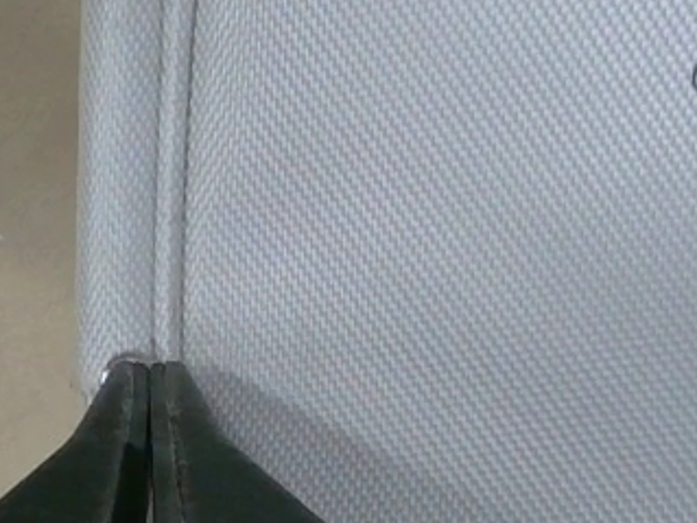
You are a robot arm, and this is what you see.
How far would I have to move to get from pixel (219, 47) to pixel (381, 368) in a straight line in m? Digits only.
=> 0.057
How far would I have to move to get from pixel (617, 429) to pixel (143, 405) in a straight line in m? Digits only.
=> 0.079
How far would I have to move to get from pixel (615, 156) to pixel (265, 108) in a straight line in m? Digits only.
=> 0.054
